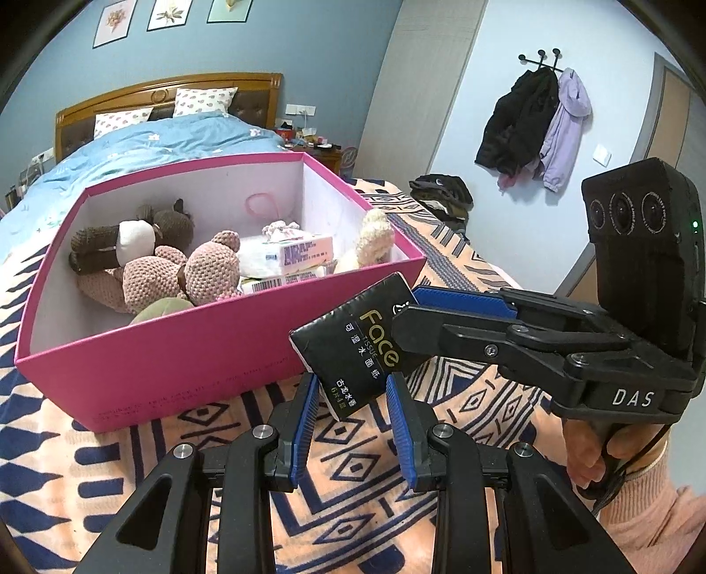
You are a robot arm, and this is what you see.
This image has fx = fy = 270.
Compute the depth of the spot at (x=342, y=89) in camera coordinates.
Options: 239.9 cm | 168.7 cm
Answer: 168.7 cm
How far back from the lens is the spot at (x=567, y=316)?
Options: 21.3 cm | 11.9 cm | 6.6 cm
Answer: 11.9 cm
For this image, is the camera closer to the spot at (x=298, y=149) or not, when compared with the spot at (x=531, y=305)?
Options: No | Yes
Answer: No
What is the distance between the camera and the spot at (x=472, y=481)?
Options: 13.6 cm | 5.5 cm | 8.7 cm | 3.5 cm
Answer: 5.5 cm
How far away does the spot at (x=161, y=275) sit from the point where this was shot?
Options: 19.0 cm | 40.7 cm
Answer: 19.0 cm
